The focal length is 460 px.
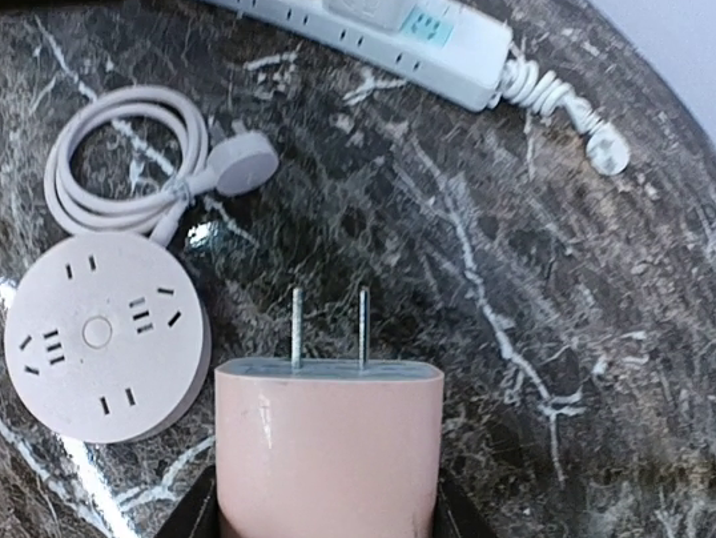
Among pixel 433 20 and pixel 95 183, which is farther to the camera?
pixel 433 20

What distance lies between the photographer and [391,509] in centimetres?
7.1

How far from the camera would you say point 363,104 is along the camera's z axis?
0.29 meters

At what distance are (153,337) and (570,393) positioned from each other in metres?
0.23

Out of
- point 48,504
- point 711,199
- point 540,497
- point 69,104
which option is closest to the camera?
point 48,504

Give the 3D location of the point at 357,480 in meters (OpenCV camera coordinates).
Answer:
(0.000, 0.035, 0.071)

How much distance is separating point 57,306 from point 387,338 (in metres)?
0.17

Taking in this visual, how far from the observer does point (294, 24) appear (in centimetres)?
28.9

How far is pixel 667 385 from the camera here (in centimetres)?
26.3

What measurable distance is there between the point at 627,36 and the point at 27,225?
23.77 inches

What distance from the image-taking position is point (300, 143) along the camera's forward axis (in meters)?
0.27

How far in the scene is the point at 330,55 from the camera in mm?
296

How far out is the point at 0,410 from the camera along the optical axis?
0.18 m

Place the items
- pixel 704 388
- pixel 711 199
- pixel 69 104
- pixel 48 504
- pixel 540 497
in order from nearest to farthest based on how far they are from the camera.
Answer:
1. pixel 48 504
2. pixel 540 497
3. pixel 69 104
4. pixel 704 388
5. pixel 711 199

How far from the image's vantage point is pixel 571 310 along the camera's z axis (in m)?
0.27

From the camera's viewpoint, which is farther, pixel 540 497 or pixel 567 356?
pixel 567 356

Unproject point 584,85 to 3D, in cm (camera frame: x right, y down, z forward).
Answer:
(20.3, -15.9, 34.7)

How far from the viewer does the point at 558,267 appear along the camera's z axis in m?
0.27

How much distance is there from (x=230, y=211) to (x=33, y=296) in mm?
115

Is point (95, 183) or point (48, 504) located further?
point (95, 183)

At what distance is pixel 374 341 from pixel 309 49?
0.673 ft

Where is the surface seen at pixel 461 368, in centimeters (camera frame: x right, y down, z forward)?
(5.6, 5.3, 23.9)

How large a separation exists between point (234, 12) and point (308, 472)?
13.01 inches
